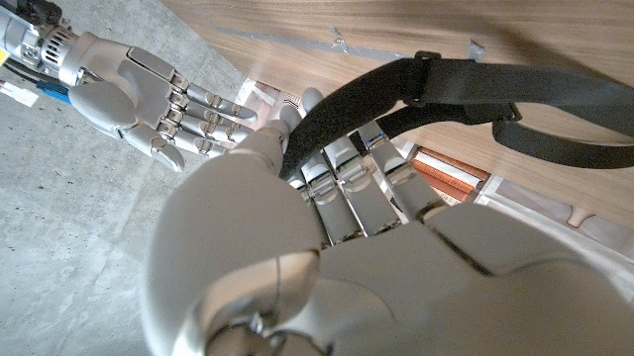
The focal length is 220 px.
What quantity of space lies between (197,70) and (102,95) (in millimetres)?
639

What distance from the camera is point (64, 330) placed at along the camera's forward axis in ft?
2.452

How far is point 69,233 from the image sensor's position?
26.33 inches

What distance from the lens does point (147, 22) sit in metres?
0.624

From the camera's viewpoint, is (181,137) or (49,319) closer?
(181,137)

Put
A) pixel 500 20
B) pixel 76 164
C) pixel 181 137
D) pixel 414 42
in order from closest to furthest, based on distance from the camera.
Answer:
pixel 500 20 < pixel 414 42 < pixel 181 137 < pixel 76 164

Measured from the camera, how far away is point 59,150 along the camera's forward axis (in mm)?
595

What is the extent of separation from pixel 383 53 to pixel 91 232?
953 mm

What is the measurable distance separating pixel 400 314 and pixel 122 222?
979 millimetres

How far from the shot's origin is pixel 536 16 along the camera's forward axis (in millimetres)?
149

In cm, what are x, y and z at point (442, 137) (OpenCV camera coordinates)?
(23.0, -7.5, 39.1)

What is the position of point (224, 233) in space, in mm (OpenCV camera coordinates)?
(-19, 10, 47)

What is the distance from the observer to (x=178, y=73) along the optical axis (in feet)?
0.937

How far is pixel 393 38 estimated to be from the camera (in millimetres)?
242

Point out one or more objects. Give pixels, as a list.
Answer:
- black strap (466,89)

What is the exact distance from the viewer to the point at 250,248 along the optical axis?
0.046m

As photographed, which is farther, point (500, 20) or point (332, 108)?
point (500, 20)

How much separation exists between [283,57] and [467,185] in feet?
1.453
